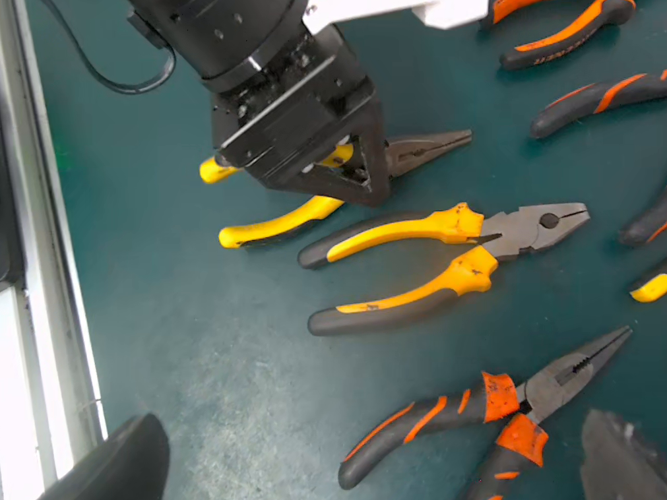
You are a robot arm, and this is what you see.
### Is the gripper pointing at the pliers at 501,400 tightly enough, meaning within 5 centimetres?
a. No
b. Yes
a. No

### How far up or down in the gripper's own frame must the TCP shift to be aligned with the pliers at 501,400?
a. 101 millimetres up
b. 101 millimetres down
b. 101 millimetres down

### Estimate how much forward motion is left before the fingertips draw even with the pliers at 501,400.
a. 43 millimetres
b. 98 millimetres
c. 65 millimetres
b. 98 millimetres

